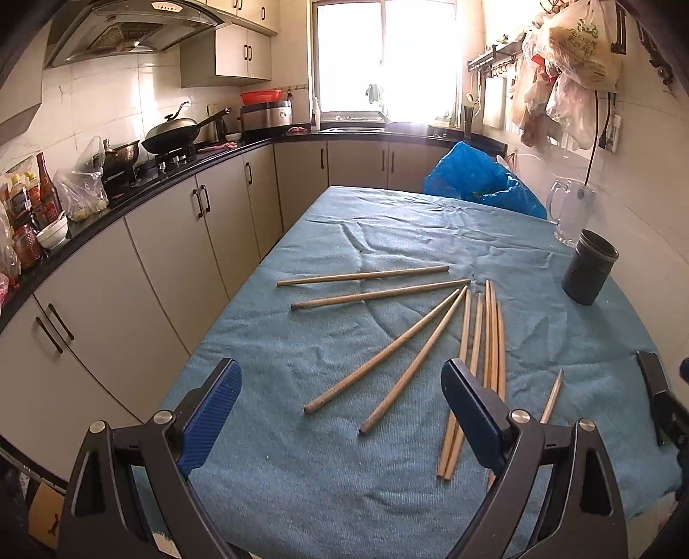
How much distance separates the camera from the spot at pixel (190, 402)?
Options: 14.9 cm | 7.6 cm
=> 7.6 cm
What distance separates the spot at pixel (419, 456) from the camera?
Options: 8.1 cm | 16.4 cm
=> 16.4 cm
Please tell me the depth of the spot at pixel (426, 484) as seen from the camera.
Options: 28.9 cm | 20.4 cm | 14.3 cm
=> 14.3 cm
